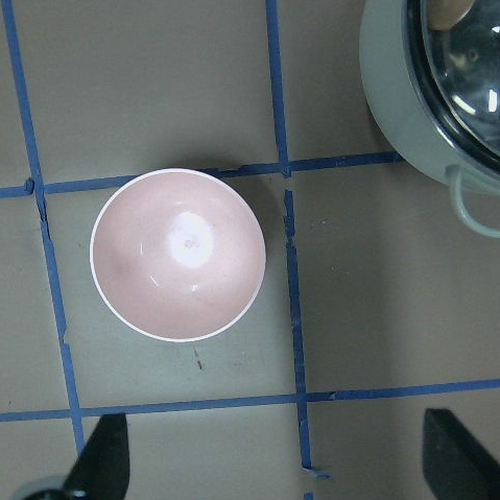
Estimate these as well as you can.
Find the offset of the lid at (495, 51) from the fingertip point, expressed in the gripper frame. Use cm.
Answer:
right by 20.1cm, up by 19.5cm, forward by 25.4cm
How much does the wrist need to advance for the fingertips to be even with the pink bowl at (180, 257)? Use cm.
Answer:
31.3cm
Find the left/right offset of the pink bowl at (180, 257) relative to the tips of the gripper. Use cm.
Answer:
left by 6.6cm
